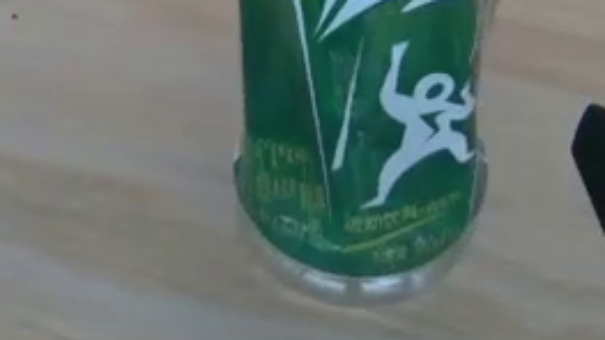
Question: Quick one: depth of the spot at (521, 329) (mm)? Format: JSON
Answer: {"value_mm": 213}

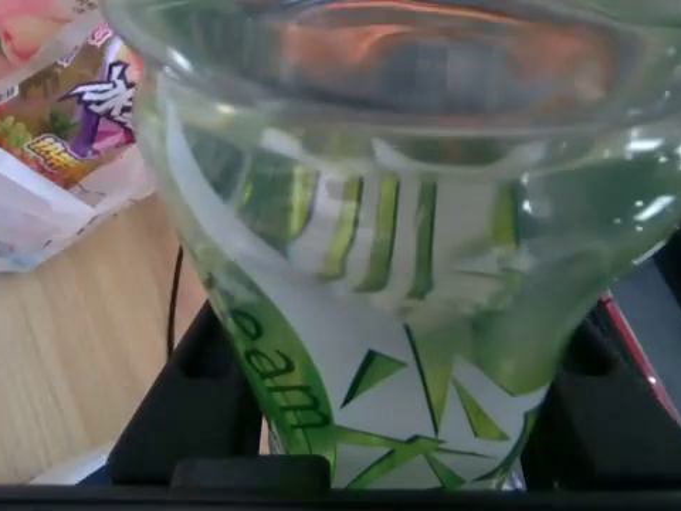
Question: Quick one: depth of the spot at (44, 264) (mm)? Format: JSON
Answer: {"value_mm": 291}

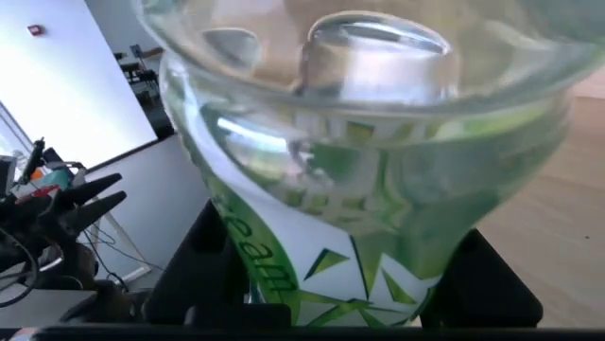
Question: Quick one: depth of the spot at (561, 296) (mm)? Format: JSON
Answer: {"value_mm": 242}

